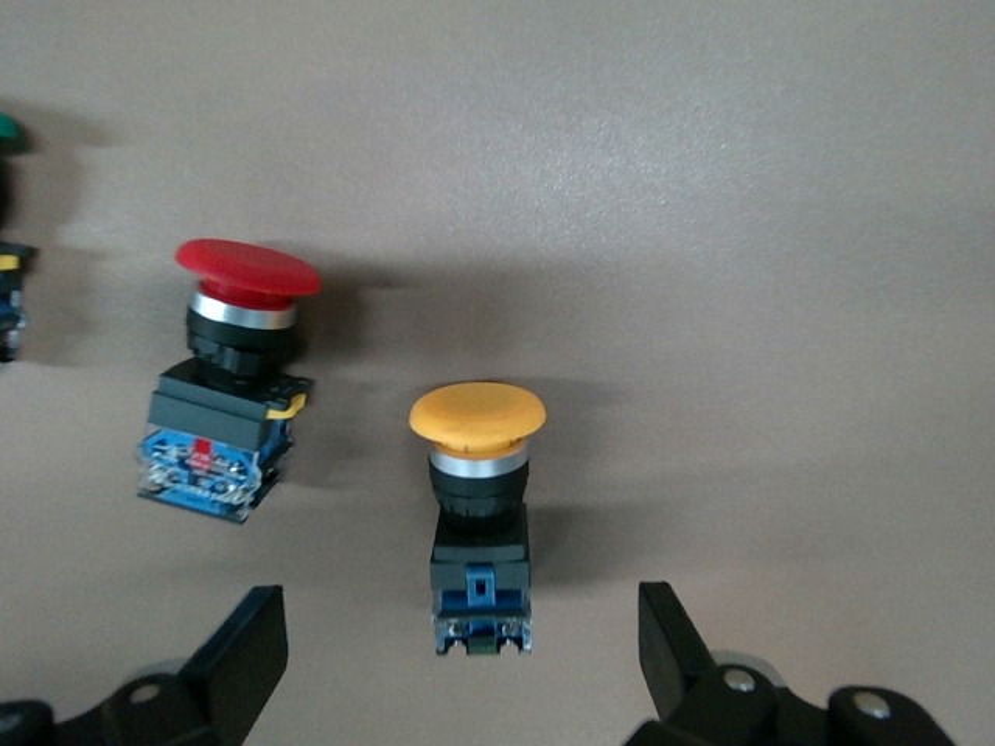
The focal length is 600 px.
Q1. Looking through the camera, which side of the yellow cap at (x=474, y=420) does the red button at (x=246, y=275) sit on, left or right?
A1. Left.

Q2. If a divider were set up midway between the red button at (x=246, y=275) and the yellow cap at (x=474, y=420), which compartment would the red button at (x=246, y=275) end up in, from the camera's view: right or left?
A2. Left.

